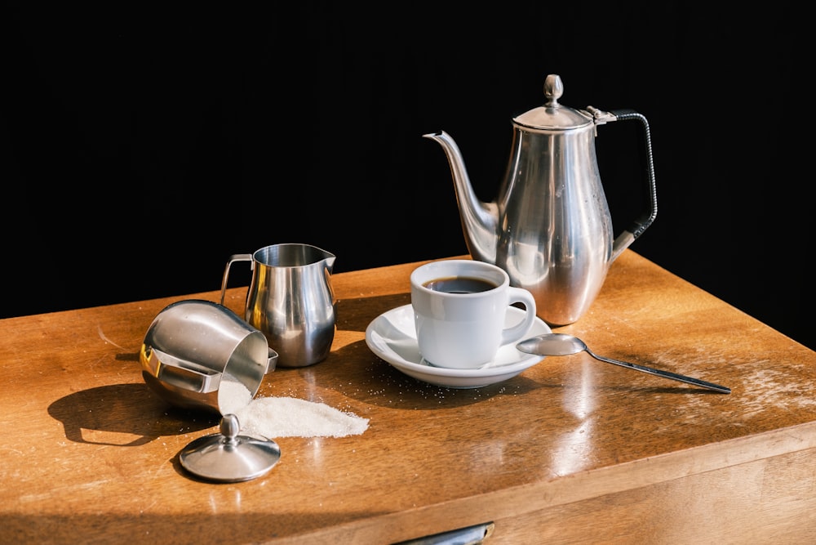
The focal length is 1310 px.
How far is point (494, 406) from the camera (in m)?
1.063
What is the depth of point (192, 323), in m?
1.028
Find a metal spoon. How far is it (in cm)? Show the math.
Pixel: (579, 345)
Edge pixels: (521, 341), (729, 389)
Size in the image = √((729 - 521)² + (389 - 341)²) = 213 px
Actual size ≈ 18.2 cm
Depth = focal length × actual size / size in the image = 1310 × 18.2 / 213 = 111.9 cm
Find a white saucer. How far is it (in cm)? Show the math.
Pixel: (411, 364)
Edge pixels: (365, 341), (540, 360)
Size in the image = √((540 - 365)² + (360 - 341)²) = 176 px
Actual size ≈ 15.0 cm
Depth = focal length × actual size / size in the image = 1310 × 15.0 / 176 = 111.6 cm
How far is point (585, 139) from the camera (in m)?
1.178
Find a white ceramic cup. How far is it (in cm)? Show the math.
Pixel: (466, 313)
Edge pixels: (414, 310), (534, 318)
Size in the image = √((534 - 414)² + (318 - 310)²) = 120 px
Actual size ≈ 10.0 cm
Depth = focal length × actual size / size in the image = 1310 × 10.0 / 120 = 109.2 cm
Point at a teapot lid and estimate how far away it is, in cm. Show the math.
Pixel: (553, 110)
Edge pixels: (513, 118), (588, 114)
Size in the image = √((588 - 513)² + (118 - 114)²) = 75 px
Actual size ≈ 6.8 cm
Depth = focal length × actual size / size in the image = 1310 × 6.8 / 75 = 118.8 cm
